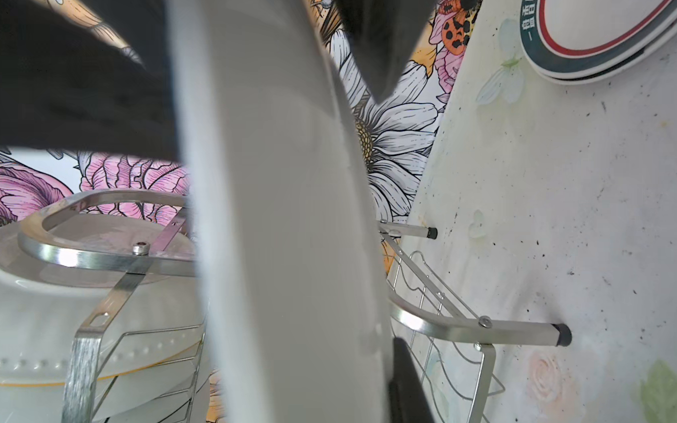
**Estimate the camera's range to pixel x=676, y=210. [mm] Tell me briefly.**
202 mm, roughly.

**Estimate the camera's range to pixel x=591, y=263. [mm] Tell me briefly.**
257 mm, roughly.

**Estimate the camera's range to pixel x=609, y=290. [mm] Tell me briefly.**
242 mm, roughly.

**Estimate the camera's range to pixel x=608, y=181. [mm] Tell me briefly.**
247 mm, roughly.

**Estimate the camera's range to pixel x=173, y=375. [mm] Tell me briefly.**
266 mm, roughly.

